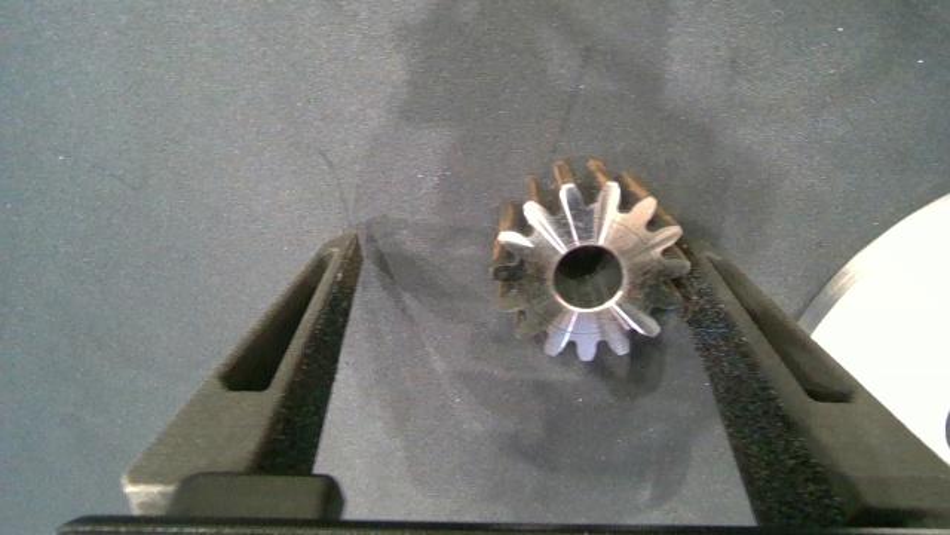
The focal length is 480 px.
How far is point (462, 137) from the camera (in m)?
0.12
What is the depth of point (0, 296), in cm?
15.0
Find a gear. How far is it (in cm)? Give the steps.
Pixel: (612, 272)
Opposite edges: (511, 203), (659, 327)
Apparent span = √((659 - 511)² + (327 - 203)²) = 193 px
Physical span ≈ 4.6 cm
Depth = focal length × physical span / apparent span = 480 × 4.6 / 193 = 11.4 cm
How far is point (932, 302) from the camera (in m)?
0.12
